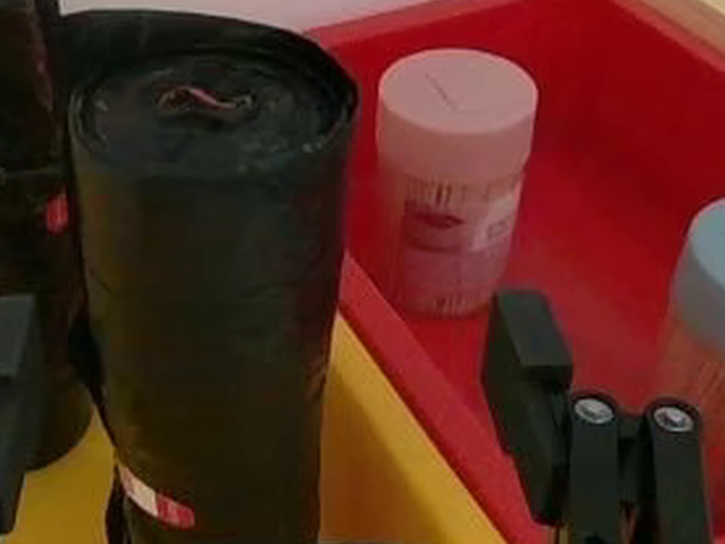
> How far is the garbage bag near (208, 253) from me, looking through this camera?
Maybe 0.170 m.
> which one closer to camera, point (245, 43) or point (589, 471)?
Point (589, 471) is closer to the camera.
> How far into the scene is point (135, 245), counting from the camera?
0.171 m or so.
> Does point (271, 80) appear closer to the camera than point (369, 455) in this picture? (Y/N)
Y.
